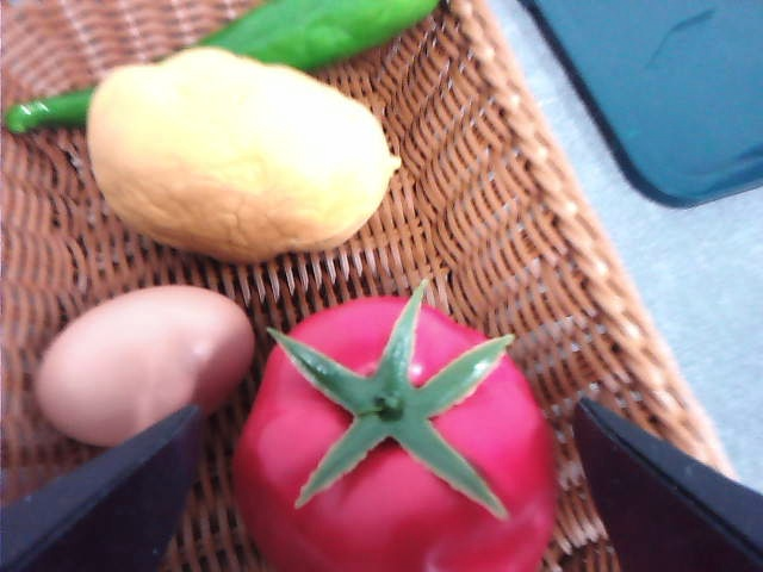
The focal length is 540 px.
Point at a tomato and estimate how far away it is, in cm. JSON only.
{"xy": [388, 515], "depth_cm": 11.0}
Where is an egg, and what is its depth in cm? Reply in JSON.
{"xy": [157, 350], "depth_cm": 15.2}
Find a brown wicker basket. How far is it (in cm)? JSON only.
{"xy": [485, 215], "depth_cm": 19.1}
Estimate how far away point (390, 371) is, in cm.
12.4
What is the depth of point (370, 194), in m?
0.180
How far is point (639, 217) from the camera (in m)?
0.243
